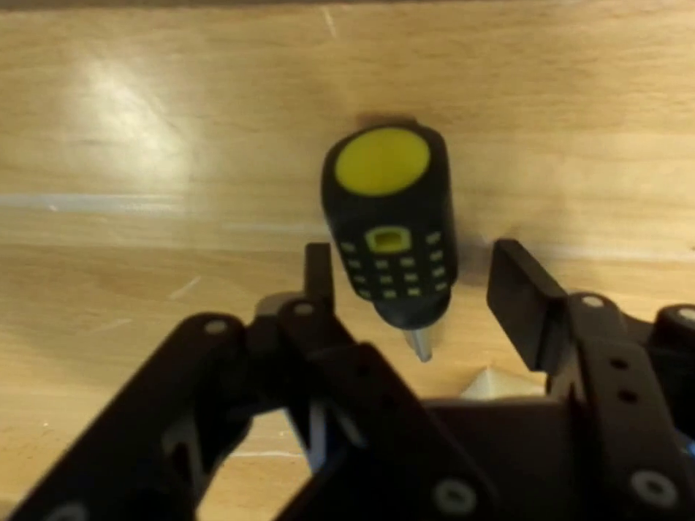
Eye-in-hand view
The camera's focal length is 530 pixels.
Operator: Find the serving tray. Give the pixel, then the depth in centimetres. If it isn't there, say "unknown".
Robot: unknown
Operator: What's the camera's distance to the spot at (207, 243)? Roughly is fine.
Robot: Approximately 18 cm
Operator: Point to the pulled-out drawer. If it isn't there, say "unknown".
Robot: unknown
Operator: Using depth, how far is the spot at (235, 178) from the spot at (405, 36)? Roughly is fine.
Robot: Approximately 6 cm
